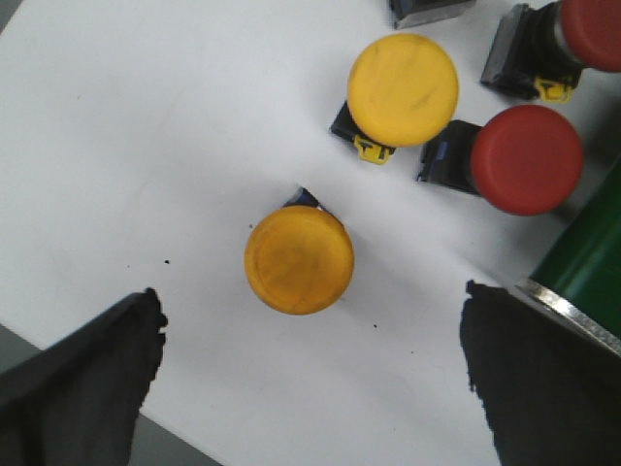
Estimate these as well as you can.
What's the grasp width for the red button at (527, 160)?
37 mm.

